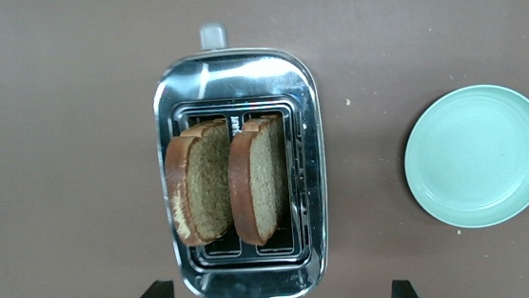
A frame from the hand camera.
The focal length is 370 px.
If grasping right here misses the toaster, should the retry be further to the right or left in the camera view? Left.
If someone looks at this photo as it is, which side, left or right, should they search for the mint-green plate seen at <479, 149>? Right.
